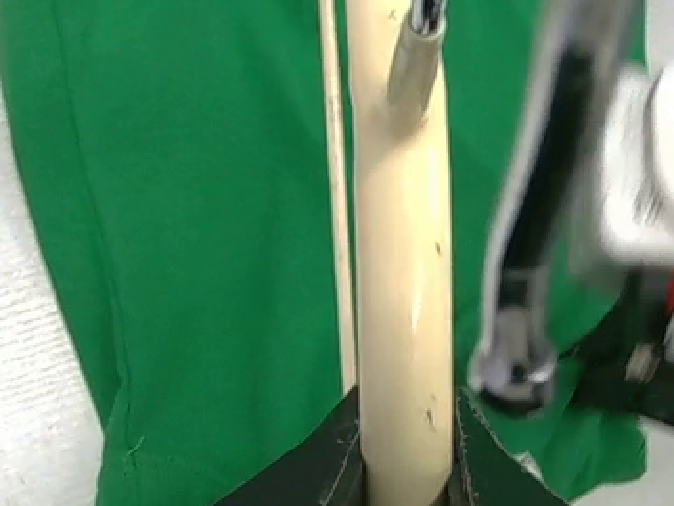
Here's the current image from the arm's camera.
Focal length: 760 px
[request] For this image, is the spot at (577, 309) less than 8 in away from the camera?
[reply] no
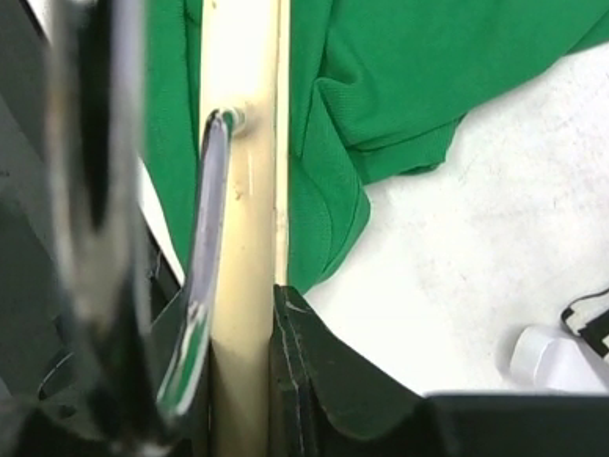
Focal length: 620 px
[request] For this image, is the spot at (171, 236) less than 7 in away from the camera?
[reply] no
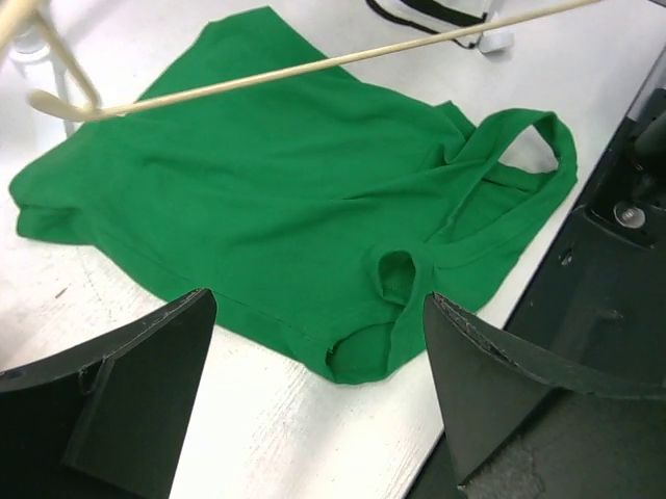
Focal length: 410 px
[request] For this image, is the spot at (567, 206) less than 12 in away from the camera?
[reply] no
